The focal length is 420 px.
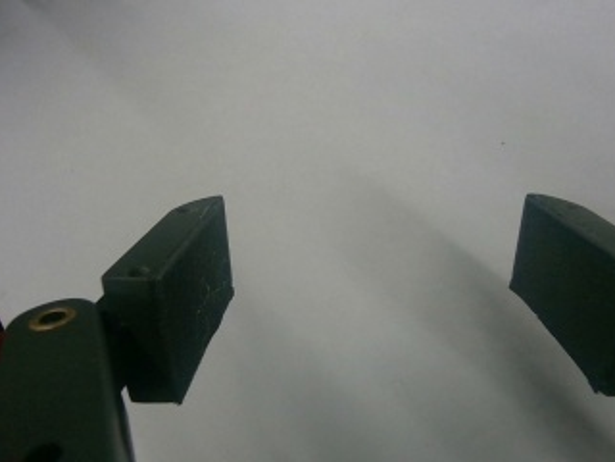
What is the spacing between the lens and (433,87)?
0.154 meters

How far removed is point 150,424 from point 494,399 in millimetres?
115

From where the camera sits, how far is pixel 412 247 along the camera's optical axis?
134 millimetres

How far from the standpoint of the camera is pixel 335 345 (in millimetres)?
132

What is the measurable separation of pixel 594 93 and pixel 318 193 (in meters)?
0.099

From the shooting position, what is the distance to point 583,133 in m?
0.124

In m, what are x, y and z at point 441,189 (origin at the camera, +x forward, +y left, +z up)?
(0.138, -0.045, 0.014)

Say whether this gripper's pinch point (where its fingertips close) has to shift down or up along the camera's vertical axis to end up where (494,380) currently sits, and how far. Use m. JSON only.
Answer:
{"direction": "down", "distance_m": 0.032}

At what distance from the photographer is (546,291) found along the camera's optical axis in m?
0.084

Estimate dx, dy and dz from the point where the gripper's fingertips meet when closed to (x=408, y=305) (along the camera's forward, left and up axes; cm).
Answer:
(1.6, -1.3, -1.4)

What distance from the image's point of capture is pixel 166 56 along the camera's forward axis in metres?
0.232

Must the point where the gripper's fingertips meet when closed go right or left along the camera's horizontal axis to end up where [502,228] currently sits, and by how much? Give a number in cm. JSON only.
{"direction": "right", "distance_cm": 4.2}

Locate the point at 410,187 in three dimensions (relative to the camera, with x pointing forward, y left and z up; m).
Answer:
(0.143, -0.036, 0.015)

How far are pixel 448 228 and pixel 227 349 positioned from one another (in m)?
0.086

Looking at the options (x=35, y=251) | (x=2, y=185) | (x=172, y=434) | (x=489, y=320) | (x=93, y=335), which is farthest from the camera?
(x=2, y=185)

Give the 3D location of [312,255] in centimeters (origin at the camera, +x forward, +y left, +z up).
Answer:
(14.9, -0.2, -0.9)

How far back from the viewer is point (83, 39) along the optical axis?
274 millimetres

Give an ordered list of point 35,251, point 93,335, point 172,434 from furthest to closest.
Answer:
point 35,251
point 172,434
point 93,335

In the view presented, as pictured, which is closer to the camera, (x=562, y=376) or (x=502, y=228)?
(x=562, y=376)

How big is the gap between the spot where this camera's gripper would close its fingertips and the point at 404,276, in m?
0.024

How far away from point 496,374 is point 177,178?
0.496ft

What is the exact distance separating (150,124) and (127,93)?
3.4cm

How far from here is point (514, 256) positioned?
0.119 m

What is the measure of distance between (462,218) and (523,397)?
0.055 meters

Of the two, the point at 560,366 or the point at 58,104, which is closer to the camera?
the point at 560,366

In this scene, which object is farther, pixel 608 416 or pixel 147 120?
pixel 147 120

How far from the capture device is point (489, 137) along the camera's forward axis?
0.450 ft
